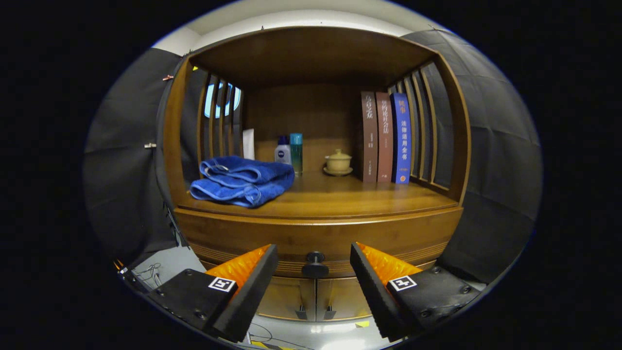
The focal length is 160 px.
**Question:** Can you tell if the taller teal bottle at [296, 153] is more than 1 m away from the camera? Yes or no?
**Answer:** No

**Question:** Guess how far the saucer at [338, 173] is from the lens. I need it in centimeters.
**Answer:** 45.4

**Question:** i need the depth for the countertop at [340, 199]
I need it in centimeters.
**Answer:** 27.2

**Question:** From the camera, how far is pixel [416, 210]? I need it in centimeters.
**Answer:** 20.6

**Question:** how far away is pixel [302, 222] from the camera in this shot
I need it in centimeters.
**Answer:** 20.3

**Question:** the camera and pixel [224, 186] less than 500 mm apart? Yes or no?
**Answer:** Yes

